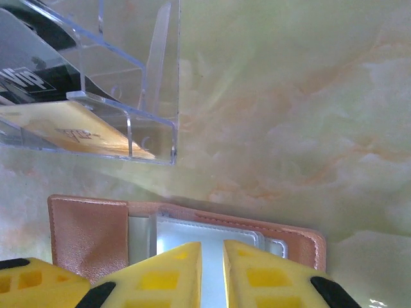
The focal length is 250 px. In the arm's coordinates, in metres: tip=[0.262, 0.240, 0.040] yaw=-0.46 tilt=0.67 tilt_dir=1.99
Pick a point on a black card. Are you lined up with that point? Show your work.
Black card: pixel (39, 70)
Going straight down, the gripper lands at: (238, 233)
Error right in the picture ≈ -0.064 m
Error up in the picture ≈ 0.072 m
Picture right, in the arm's axes = (cos(yaw), sin(yaw)) = (cos(-0.46), sin(-0.46)) = (0.896, -0.444)
Picture up, in the arm's axes = (-sin(yaw), cos(yaw)) = (0.444, 0.896)
Move = error right * picture right + error up * picture up = -0.064 * (0.896, -0.444) + 0.072 * (0.444, 0.896) = (-0.025, 0.093) m
New position = tip + move = (0.262, 0.240) + (-0.025, 0.093) = (0.237, 0.333) m
Distance to move = sqrt((-0.025)^2 + 0.093^2) = 0.096 m
Lined up (within 0.02 m)? 0.096 >= 0.02, so no
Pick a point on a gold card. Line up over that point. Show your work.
Gold card: pixel (77, 132)
Going straight down, the gripper lands at: (238, 233)
Error right in the picture ≈ -0.076 m
Error up in the picture ≈ 0.049 m
Picture right, in the arm's axes = (cos(yaw), sin(yaw)) = (cos(-0.46), sin(-0.46)) = (0.896, -0.444)
Picture up, in the arm's axes = (-sin(yaw), cos(yaw)) = (0.444, 0.896)
Move = error right * picture right + error up * picture up = -0.076 * (0.896, -0.444) + 0.049 * (0.444, 0.896) = (-0.046, 0.078) m
New position = tip + move = (0.262, 0.240) + (-0.046, 0.078) = (0.216, 0.318) m
Distance to move = sqrt((-0.046)^2 + 0.078^2) = 0.091 m
Lined up to begin with (within 0.02 m)? 0.091 >= 0.02, so no
